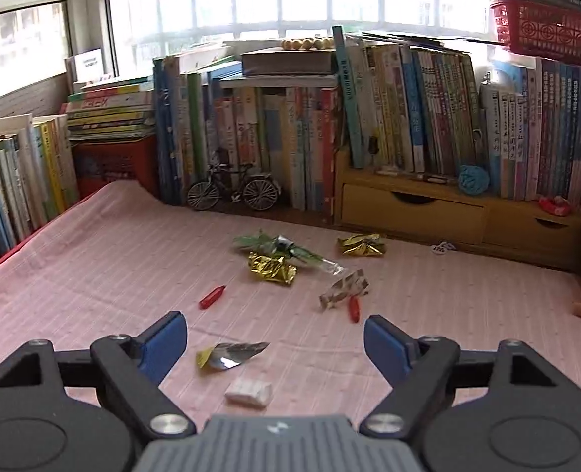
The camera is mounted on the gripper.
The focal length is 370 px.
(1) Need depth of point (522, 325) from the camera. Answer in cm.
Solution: That's 40.2 cm.
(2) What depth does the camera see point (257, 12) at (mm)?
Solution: Around 760 mm.
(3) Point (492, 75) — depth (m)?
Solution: It's 0.469 m away.
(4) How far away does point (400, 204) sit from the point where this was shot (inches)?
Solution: Depth: 22.3 in.
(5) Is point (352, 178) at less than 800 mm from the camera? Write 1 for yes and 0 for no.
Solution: 1
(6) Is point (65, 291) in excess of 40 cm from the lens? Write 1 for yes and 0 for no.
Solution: 1
